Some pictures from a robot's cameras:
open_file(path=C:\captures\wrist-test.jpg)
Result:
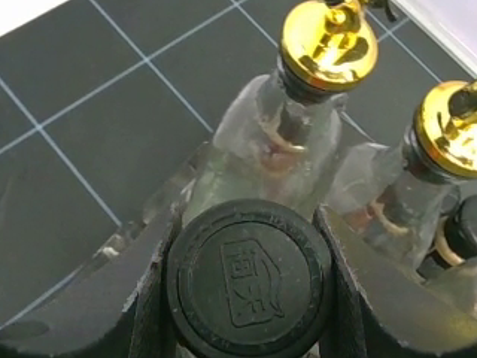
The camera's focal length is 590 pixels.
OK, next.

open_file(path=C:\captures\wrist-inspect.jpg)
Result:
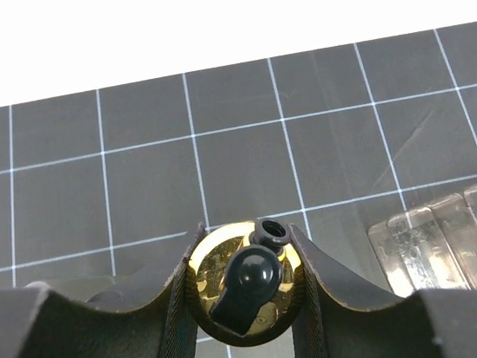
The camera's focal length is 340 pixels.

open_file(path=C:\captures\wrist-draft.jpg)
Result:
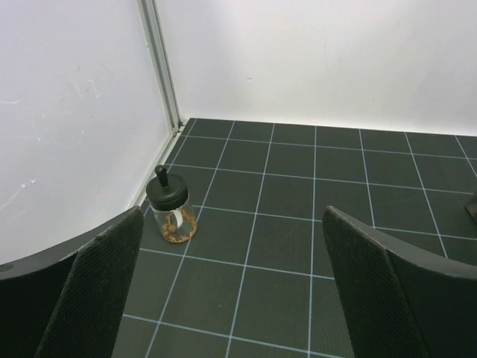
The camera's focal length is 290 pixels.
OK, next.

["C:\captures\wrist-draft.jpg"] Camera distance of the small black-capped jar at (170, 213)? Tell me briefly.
45.1 cm or so.
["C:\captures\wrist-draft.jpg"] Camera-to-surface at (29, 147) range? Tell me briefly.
Depth: 37.8 cm.
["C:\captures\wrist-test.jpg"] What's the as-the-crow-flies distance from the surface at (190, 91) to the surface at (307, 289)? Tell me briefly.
Best guess: 40.7 cm.
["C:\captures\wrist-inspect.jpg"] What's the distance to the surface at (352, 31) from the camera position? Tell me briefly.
Around 41.9 cm.
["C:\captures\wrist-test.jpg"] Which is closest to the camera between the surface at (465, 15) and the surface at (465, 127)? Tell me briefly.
The surface at (465, 127), I think.
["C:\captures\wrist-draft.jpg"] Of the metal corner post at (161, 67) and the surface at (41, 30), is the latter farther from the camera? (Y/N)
N.
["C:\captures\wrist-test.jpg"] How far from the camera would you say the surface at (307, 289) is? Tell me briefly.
About 9.3 cm.
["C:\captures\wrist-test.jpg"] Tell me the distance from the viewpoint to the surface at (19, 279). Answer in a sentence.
That's 40.6 cm.
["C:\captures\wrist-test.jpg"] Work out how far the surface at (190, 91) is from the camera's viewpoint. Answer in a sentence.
It's 48.6 cm away.
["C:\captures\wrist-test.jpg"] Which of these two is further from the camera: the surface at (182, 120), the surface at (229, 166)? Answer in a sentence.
The surface at (182, 120) sits farther back.
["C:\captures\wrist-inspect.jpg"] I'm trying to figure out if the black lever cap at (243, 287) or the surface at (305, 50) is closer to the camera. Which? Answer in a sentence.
The black lever cap at (243, 287) sits closer.
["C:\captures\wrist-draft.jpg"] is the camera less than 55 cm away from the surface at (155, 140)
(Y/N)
N.
